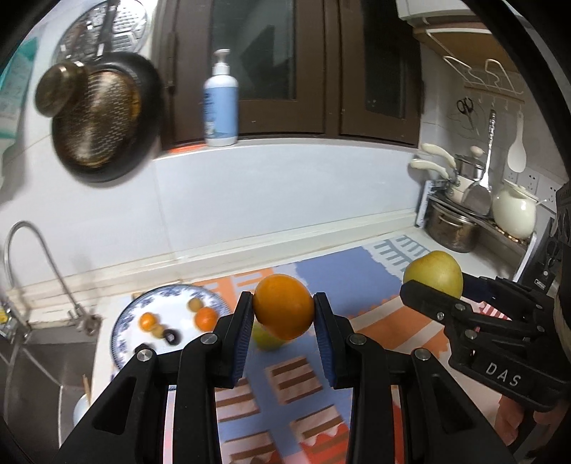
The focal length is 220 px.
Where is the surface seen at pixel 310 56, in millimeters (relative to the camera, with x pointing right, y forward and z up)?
(60, 355, 413)

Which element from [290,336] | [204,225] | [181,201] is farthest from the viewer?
[204,225]

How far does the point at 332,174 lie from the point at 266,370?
394 millimetres

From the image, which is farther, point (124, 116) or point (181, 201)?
point (181, 201)

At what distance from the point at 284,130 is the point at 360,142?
19.5cm

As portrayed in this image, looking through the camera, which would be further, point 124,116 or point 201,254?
point 201,254

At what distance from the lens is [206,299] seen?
35.7 centimetres

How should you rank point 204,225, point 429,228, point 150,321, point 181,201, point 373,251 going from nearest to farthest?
point 150,321, point 181,201, point 204,225, point 373,251, point 429,228

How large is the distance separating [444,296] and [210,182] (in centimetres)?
36.9

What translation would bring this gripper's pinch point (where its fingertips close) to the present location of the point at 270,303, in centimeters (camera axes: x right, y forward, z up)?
(-0.6, -2.5, 0.5)

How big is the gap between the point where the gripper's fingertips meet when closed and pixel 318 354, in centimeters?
20.2

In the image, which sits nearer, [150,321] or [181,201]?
[150,321]

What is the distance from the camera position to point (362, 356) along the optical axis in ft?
0.211

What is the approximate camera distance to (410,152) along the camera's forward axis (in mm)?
508

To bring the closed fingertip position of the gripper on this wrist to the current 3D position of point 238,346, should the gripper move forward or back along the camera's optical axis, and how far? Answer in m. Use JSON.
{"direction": "back", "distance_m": 0.055}

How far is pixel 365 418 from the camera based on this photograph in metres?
0.040

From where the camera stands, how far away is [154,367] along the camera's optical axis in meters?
0.057

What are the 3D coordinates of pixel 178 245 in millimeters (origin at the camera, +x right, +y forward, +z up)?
(-202, 393, -6)

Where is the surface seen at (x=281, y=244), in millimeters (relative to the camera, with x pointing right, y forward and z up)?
(-3, 468, -4)

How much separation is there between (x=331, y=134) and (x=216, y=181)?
29.7cm

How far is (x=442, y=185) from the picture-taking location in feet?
1.899

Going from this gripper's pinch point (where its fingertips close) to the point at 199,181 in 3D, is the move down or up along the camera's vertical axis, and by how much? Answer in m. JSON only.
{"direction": "up", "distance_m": 0.140}

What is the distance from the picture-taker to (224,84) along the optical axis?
0.939 ft

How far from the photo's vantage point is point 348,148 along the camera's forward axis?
431mm

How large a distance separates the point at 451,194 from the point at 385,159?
9.61 inches

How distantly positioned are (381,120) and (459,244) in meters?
0.421

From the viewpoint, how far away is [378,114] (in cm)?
48.7
